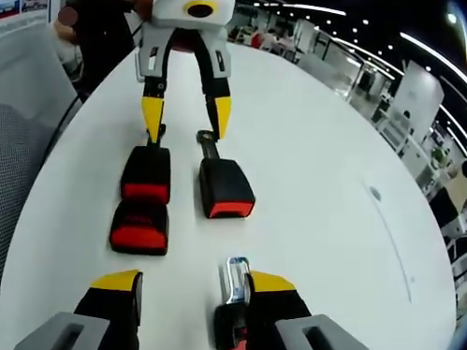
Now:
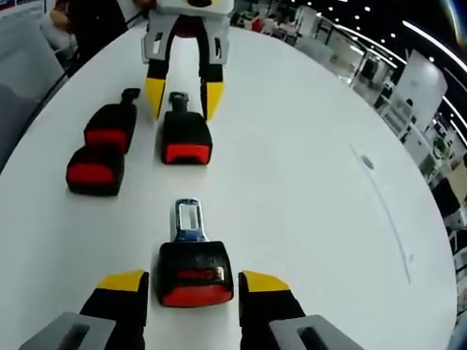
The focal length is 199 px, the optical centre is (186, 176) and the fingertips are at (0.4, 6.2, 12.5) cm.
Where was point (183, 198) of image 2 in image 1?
[234, 257]
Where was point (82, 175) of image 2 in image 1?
[129, 238]
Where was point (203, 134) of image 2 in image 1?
[245, 187]
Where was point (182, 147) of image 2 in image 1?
[228, 204]
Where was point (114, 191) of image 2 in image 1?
[163, 252]
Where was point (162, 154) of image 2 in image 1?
[204, 208]
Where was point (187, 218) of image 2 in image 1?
[236, 276]
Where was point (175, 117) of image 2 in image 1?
[212, 166]
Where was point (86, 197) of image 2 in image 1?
[129, 256]
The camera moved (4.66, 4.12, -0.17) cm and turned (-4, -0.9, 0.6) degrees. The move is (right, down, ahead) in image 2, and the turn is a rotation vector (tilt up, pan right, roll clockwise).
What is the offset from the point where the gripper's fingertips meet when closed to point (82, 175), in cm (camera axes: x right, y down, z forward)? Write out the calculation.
Match in image 1: (129, 238)
Lens distortion: too large to triangulate
Depth by eye ≈ 15.7 cm
Right of the camera ≈ -9.1 cm
Down from the camera ≈ -0.1 cm
Offset = (right, down, depth) − fingertips = (-9.1, -0.1, 15.7) − (0.4, 6.2, 12.5) = (-9.5, -6.3, 3.2) cm
Is that point where the fingertips would close? no
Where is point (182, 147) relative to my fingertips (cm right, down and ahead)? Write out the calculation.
Match in image 1: (228, 204)
Lens distortion: small
Without the rotation = (228, 204) rotated by (4, 0.9, -0.6) degrees = (231, 190)
Disparity in x = 231 − 182 = 49 px
Pixels from centre = 231 − 186 = 45 px
Depth = (focal length × move right − pixels from centre × move ahead) ÷ disparity = (199 × 4.66 − 45 × (-0.17)) ÷ 49 = (927.34 − (-7.65)) ÷ 49 = 934.99 ÷ 49 = 19.1 cm
Right of the camera = (x − centre x) × depth ÷ focal length = (182 − 186) × 19.1 ÷ 199 = -0.4 cm
Down from the camera = (y − centre y) × depth ÷ focal length = (147 − 176) × 19.1 ÷ 199 = -2.8 cm
Offset = (right, down, depth) − fingertips = (-0.4, -2.8, 19.1) − (0.4, 6.2, 12.5) = (-0.8, -9.0, 6.6) cm
Is that point where the fingertips would close? no
